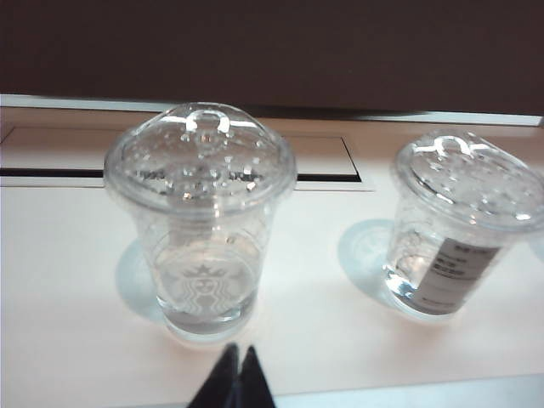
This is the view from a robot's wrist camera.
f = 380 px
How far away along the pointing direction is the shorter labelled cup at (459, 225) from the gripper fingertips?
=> Around 12.0 cm forward.
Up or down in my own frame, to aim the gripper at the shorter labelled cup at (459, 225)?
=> Go down.
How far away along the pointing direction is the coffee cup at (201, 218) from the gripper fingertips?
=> Around 8.5 cm forward.
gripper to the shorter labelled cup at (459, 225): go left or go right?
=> right
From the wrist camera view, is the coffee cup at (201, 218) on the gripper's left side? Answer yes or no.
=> Yes
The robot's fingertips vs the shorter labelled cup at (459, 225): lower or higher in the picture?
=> In the picture, the robot's fingertips appear lower than the shorter labelled cup at (459, 225).
